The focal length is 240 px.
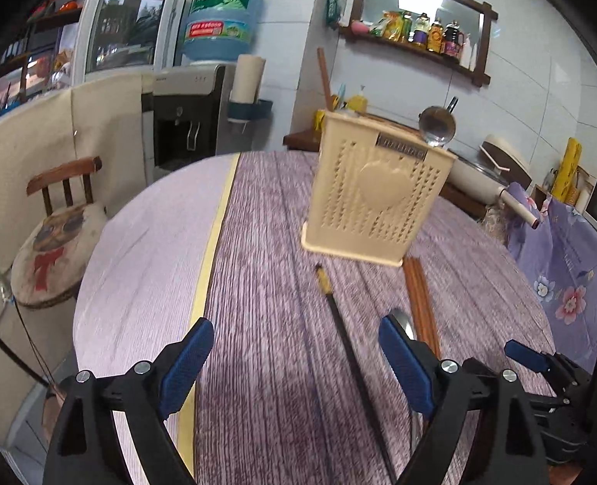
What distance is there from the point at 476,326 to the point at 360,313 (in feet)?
0.533

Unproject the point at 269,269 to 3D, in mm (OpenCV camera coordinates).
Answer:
(-30, 27, 241)

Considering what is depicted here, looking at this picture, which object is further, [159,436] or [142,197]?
[142,197]

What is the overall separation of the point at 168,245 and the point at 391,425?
27.7 centimetres

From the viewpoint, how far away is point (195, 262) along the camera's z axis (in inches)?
8.98

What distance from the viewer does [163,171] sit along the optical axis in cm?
80.5

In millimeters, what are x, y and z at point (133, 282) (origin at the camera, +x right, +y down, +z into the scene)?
(-161, 37, 189)

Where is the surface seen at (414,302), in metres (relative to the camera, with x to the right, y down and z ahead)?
(0.128, 0.064, 0.232)

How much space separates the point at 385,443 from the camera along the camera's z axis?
0.373ft

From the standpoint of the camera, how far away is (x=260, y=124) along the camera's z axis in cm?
87.8

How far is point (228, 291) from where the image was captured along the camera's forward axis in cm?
20.7

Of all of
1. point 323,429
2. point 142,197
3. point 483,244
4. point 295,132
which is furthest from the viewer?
point 295,132

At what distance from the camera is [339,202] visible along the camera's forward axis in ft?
0.780

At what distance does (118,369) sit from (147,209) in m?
0.237

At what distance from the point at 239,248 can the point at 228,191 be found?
0.477 ft

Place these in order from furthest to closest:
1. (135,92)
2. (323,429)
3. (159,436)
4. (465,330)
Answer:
1. (135,92)
2. (465,330)
3. (323,429)
4. (159,436)

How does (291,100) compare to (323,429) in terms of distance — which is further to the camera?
(291,100)

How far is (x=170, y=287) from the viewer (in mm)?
196

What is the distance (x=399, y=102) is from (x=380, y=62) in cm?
23.4

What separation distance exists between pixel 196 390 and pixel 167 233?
0.192 m

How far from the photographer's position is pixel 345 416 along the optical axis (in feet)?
0.433

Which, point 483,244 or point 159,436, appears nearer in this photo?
point 159,436

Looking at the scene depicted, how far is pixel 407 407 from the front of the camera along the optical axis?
13.9 centimetres
